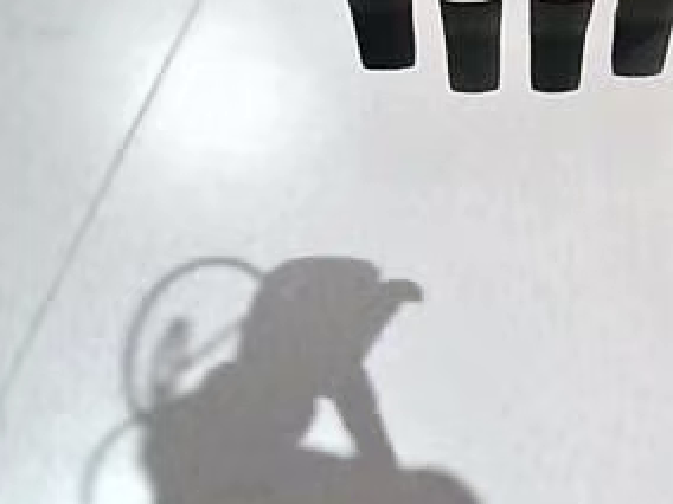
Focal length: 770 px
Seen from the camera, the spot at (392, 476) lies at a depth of 0.566 m.
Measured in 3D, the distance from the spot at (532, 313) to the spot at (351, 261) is 0.146 m.
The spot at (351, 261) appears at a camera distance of 0.603 m.
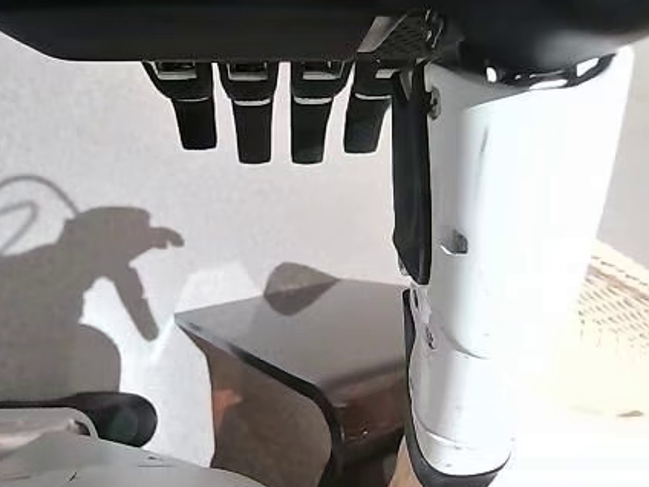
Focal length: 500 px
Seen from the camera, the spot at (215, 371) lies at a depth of 0.618 m.
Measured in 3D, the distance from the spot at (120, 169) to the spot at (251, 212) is 0.175 m.
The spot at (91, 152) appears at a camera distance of 0.565 m.
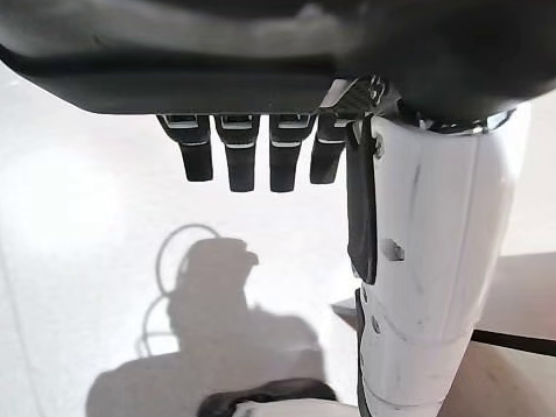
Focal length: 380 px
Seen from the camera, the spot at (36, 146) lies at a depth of 0.541 m.
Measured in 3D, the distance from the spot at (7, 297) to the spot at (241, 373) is 0.321 m.
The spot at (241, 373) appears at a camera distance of 0.503 m.
